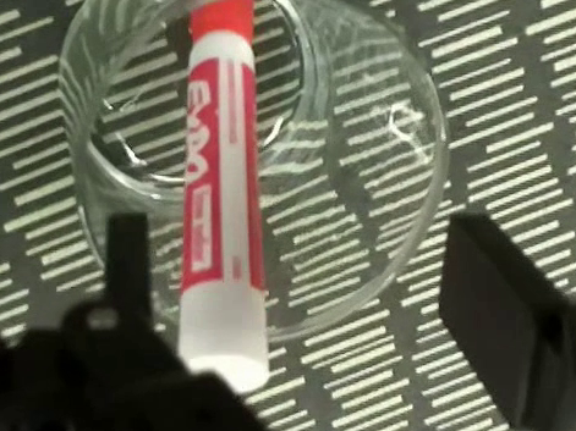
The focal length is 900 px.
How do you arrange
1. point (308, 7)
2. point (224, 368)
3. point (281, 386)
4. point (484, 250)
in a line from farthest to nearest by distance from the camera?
1. point (281, 386)
2. point (308, 7)
3. point (224, 368)
4. point (484, 250)

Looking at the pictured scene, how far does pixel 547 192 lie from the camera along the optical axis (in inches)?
12.69

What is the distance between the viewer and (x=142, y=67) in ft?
0.836

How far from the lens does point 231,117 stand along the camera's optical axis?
0.703ft

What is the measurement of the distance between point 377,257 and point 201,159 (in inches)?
4.60

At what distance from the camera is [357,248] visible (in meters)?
0.307

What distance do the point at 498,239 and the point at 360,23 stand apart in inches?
5.19

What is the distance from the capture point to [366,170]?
11.65 inches

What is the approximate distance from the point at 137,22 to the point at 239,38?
3.5 centimetres

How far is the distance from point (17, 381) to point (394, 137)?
19.7cm

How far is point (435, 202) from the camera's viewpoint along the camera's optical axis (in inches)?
12.09

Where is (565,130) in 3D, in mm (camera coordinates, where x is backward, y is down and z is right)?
(-315, -29, 89)

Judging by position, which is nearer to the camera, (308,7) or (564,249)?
(308,7)

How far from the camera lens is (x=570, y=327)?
0.132m

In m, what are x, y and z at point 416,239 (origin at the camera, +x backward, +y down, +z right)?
(-0.310, 0.008, 0.041)

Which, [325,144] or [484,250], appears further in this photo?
[325,144]

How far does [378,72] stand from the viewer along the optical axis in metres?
0.283

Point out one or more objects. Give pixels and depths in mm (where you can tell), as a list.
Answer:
- marker (223, 175): 204 mm
- clear glass (362, 214)
